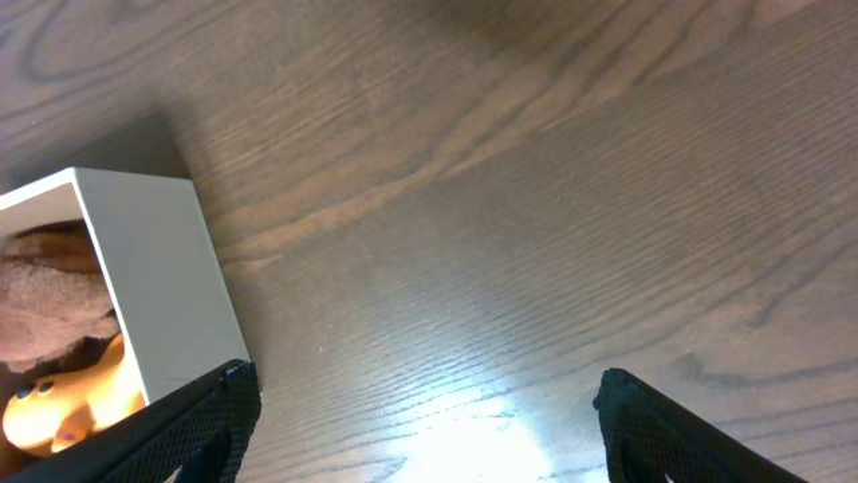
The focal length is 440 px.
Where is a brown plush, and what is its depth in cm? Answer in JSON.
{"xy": [55, 295], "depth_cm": 30.6}
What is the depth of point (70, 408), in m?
0.305
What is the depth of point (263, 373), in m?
0.351
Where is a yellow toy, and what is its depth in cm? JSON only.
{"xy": [67, 407], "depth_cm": 30.5}
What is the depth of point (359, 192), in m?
0.329
